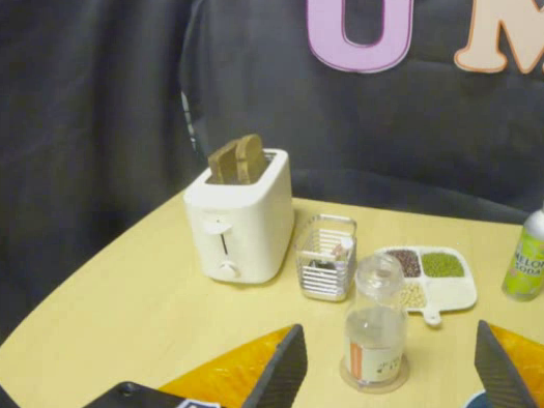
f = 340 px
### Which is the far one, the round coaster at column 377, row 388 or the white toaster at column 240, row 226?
The white toaster

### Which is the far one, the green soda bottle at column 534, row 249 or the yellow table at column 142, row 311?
The yellow table

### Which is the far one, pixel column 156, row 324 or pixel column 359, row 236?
Pixel column 359, row 236

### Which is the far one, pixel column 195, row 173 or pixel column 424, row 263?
Pixel column 195, row 173

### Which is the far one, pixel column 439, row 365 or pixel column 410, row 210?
Pixel column 410, row 210

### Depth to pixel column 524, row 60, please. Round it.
51 cm

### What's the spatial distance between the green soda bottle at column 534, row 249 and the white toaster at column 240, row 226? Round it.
39 cm

